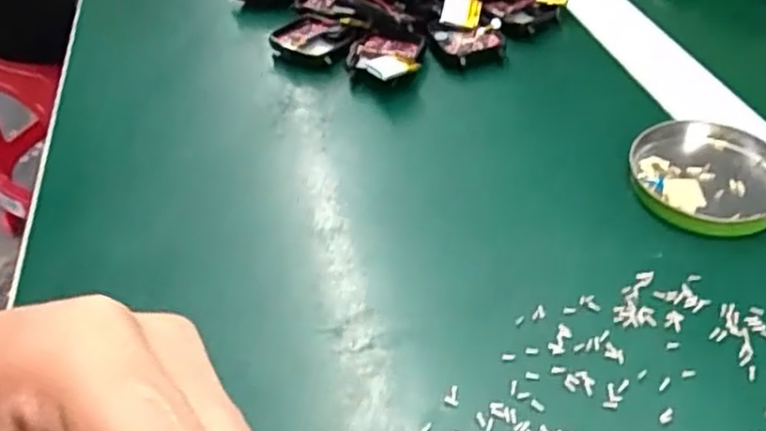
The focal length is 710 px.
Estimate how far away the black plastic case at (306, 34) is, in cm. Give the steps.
Edge pixels: (271, 33), (349, 44)
Real size ≈ 4.5 cm
Size in pixels = √((349 - 271)² + (44 - 33)²) = 79 px
Distance = focal length × real size / size in pixels = 710 × 4.5 / 79 = 40.4 cm
